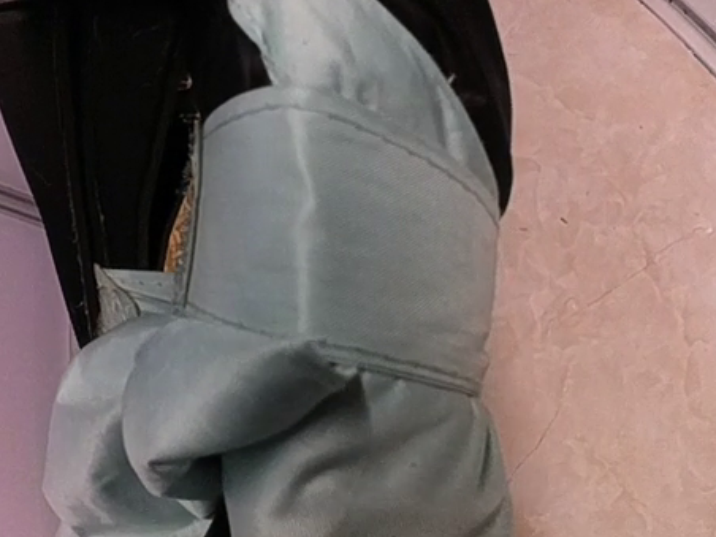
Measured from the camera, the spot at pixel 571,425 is 26 cm away.
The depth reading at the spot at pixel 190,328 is 7 cm.
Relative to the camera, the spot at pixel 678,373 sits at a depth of 23 cm.
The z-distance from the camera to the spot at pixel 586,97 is 29 cm.
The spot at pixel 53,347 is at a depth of 69 cm.
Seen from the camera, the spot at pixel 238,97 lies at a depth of 7 cm.
